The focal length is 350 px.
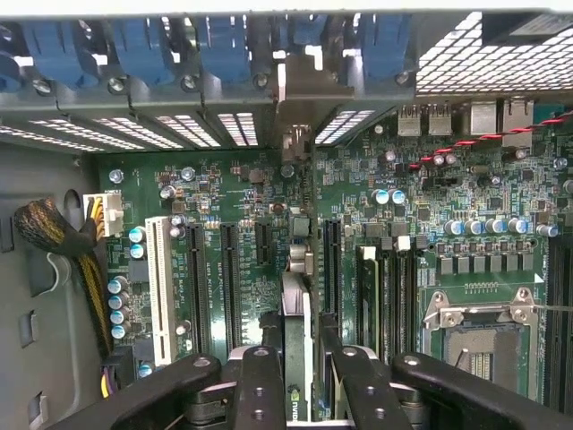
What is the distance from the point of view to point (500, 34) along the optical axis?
0.079m

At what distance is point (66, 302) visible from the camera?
0.182m

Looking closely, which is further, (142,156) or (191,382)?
(142,156)

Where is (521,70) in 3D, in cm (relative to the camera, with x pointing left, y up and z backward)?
(-9.5, 6.0, -14.0)

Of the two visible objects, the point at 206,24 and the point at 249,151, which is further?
the point at 249,151

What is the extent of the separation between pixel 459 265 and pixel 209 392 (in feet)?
0.575

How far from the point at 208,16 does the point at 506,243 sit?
22.5cm

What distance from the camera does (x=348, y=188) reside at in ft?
0.700

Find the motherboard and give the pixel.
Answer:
[376, 224]

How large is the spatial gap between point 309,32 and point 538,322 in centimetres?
23.6

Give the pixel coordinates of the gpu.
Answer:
(298, 358)

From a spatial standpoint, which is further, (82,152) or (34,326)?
(82,152)

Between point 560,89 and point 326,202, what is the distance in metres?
0.132

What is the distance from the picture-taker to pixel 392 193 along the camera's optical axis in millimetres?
212

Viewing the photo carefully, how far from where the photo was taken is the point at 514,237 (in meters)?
0.220

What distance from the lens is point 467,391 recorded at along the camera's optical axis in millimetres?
84

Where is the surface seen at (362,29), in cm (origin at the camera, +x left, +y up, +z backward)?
(-1.9, 4.8, -8.9)

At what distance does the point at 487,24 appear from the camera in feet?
0.262

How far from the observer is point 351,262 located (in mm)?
216
